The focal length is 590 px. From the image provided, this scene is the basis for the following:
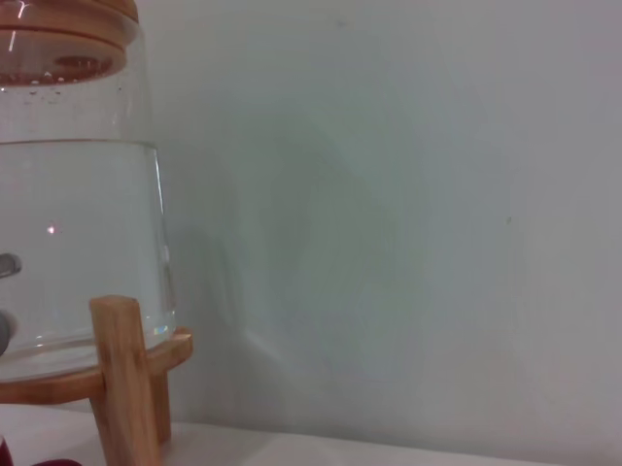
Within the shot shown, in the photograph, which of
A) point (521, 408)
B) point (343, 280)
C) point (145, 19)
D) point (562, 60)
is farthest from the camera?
point (145, 19)

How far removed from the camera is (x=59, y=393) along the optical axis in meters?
0.32

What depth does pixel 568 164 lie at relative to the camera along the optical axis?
373 mm

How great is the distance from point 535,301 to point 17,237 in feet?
1.04

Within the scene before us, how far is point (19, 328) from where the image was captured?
33.0 centimetres

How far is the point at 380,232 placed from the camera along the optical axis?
1.420 feet

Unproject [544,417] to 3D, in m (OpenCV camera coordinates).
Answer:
(0.153, 0.123, 0.400)

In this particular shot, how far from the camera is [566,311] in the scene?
0.39 metres

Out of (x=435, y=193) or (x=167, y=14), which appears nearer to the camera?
(x=435, y=193)

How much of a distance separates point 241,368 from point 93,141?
0.24m

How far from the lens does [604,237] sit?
37.0 cm

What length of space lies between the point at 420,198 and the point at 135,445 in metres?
0.24

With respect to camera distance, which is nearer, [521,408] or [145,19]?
[521,408]

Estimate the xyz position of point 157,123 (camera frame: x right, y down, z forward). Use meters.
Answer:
(-0.137, -0.097, 0.508)

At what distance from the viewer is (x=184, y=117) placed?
495mm

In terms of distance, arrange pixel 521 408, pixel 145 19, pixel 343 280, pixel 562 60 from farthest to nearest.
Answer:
pixel 145 19, pixel 343 280, pixel 521 408, pixel 562 60

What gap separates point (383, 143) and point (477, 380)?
0.18 meters

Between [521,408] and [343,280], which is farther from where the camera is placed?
[343,280]

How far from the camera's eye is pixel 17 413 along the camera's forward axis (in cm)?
62.4

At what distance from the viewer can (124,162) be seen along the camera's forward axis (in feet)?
1.17

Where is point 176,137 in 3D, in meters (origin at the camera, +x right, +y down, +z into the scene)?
(-0.120, -0.084, 0.501)

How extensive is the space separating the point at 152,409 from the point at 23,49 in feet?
0.68
